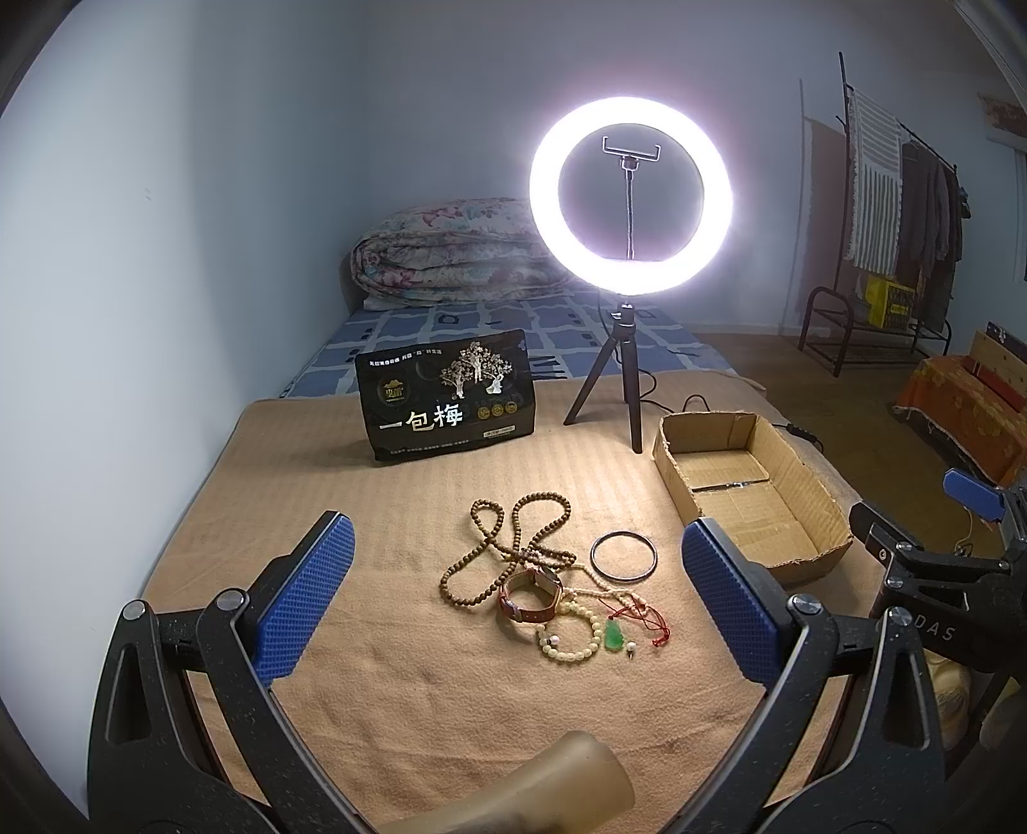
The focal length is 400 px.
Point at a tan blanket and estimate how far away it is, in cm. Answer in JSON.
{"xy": [415, 699], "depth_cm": 25.0}
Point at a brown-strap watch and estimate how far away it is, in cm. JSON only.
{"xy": [536, 575], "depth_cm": 35.1}
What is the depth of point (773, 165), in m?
1.451
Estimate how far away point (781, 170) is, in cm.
146.1
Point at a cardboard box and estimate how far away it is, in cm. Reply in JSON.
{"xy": [729, 467], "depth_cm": 48.0}
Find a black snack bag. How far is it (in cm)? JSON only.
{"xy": [436, 398], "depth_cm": 52.1}
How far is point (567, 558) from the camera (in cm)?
38.7
